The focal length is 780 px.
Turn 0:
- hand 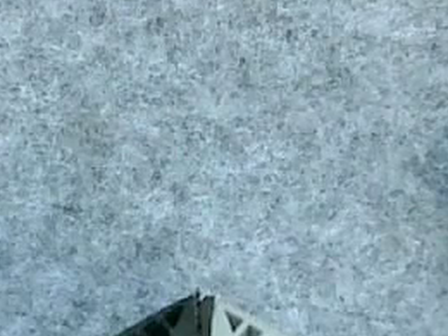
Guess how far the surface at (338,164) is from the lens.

approximately 13.6 centimetres

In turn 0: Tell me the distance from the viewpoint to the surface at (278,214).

approximately 13.5 centimetres

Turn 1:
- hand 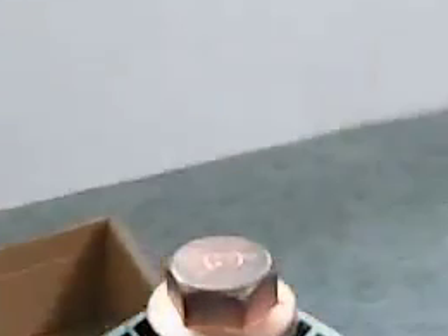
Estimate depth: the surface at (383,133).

approximately 64.5 centimetres

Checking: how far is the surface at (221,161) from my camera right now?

approximately 58.5 centimetres

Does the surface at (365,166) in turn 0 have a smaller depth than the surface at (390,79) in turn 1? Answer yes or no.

yes

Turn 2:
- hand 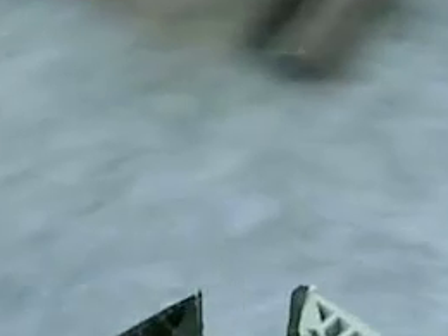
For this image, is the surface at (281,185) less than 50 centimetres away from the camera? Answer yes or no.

yes

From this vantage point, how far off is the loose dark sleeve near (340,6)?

approximately 18.3 centimetres

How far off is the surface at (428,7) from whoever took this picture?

approximately 19.3 centimetres

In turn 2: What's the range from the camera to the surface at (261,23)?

approximately 20.1 centimetres

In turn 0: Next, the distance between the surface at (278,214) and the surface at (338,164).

approximately 1.4 centimetres

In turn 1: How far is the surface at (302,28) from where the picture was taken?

approximately 55.5 centimetres

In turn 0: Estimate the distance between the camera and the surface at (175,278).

approximately 13.3 centimetres

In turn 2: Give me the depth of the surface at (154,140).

approximately 20.7 centimetres

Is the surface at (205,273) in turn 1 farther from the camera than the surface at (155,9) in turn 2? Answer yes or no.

no

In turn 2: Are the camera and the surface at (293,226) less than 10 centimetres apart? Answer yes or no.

no

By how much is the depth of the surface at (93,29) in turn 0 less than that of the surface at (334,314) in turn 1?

31.3 centimetres

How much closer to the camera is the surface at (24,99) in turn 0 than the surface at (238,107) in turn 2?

6.6 centimetres

